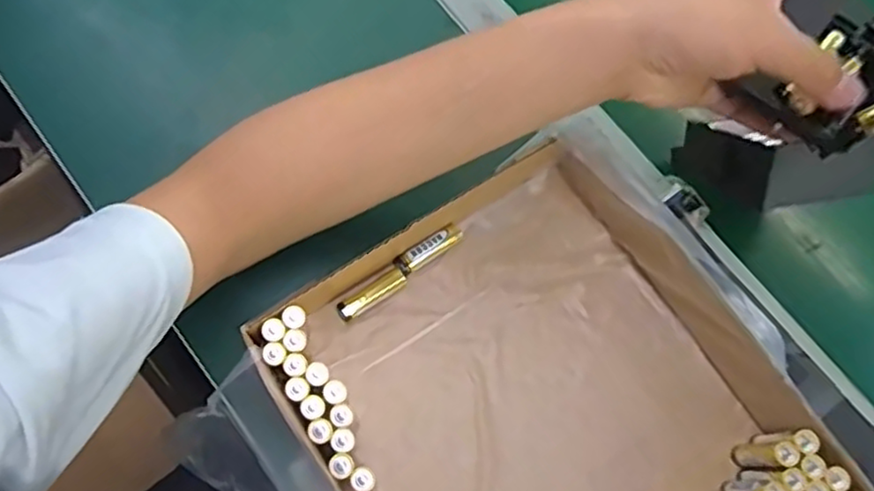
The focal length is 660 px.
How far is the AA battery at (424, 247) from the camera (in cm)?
44.6
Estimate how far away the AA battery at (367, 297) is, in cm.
43.8
